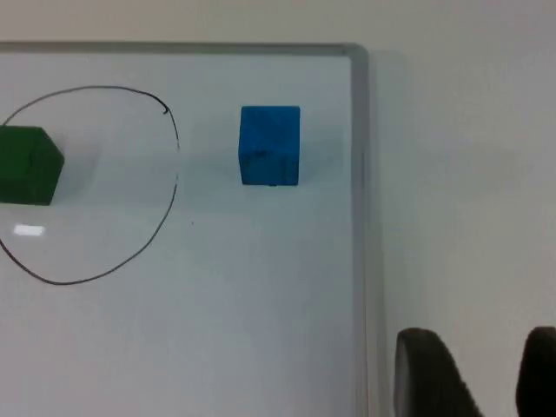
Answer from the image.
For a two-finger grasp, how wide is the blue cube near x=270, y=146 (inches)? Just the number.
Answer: 1.9
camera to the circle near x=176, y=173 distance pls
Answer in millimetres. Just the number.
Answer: 470
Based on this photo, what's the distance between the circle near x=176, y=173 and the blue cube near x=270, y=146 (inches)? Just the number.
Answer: 4.0
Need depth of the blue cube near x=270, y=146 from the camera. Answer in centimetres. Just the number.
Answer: 41.7
